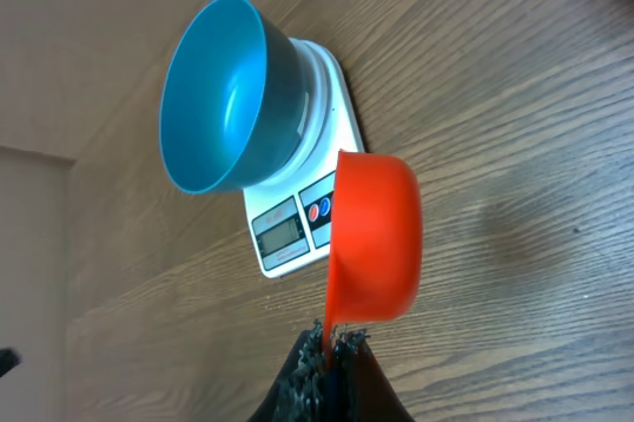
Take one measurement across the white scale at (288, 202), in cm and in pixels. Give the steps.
Physical size ≈ 21.2 cm
Opposite edges: (271, 277), (337, 62)
Apparent size = sqrt((337 - 271)^2 + (277 - 62)^2) = 225 px
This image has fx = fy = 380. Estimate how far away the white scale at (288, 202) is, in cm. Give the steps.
Distance from the camera = focal length * physical size / apparent size = 380 * 21.2 / 225 = 35.8 cm
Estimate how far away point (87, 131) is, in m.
0.806
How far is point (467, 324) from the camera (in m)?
0.263
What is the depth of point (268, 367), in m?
0.390
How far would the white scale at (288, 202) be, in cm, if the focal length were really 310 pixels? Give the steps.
Distance from the camera = focal length * physical size / apparent size = 310 * 21.2 / 225 = 29.2 cm
